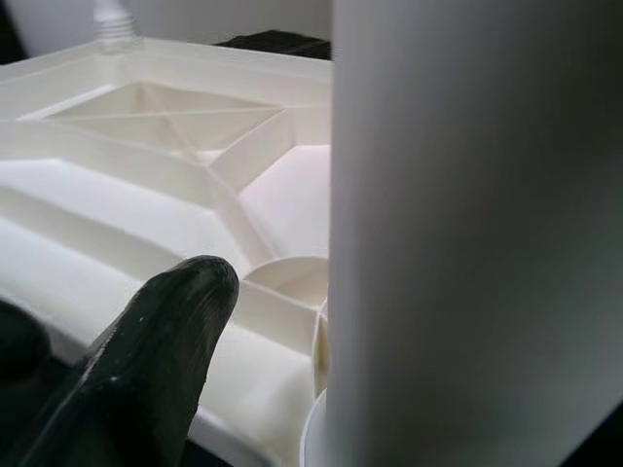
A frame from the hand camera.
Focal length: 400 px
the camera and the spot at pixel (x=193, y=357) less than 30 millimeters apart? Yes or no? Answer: no
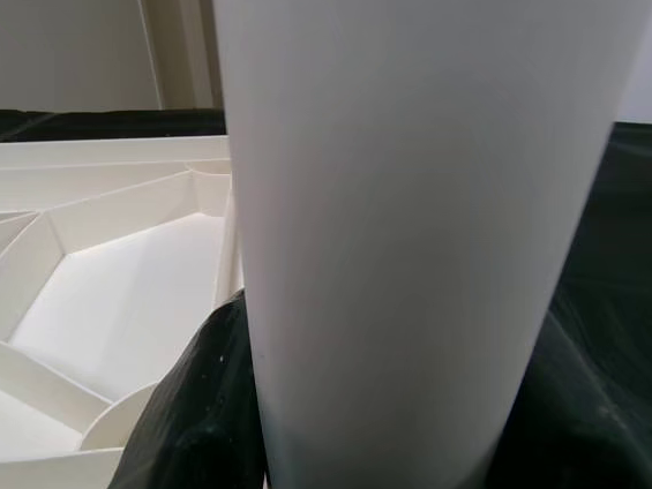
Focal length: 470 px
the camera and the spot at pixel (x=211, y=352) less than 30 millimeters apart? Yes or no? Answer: no
